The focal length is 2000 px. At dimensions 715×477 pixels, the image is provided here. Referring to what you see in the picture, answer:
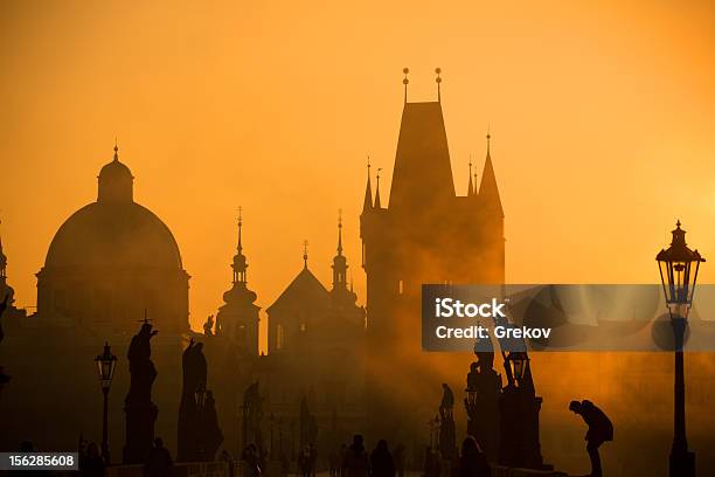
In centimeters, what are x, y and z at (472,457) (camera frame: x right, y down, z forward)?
(163, 311, 2834)

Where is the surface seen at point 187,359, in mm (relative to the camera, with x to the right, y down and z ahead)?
(-4269, 3037, 50125)

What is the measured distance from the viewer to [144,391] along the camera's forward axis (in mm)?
41938

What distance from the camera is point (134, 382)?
4181cm

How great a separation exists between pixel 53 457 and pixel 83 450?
4452 mm

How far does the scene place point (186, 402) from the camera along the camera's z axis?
164 ft

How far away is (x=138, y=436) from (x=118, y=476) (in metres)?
7.77

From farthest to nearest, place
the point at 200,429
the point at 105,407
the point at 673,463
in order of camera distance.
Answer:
1. the point at 200,429
2. the point at 105,407
3. the point at 673,463

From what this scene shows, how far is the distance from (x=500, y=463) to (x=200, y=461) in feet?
29.0

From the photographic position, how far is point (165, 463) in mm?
31766

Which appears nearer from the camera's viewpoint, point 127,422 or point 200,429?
point 127,422

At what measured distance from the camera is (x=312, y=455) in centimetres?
6950

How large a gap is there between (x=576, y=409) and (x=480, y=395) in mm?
26475

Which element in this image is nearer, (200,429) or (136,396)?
(136,396)

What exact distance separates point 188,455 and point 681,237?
2290cm

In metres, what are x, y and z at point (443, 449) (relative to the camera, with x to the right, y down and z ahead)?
(2.94, 7.23, 68.44)

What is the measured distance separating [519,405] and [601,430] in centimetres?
1221

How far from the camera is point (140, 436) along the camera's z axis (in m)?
42.0

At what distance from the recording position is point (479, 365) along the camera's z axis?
2202 inches

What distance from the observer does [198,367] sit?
166 feet

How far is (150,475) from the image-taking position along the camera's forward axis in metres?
31.8

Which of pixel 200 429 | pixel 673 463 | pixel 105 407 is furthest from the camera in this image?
pixel 200 429
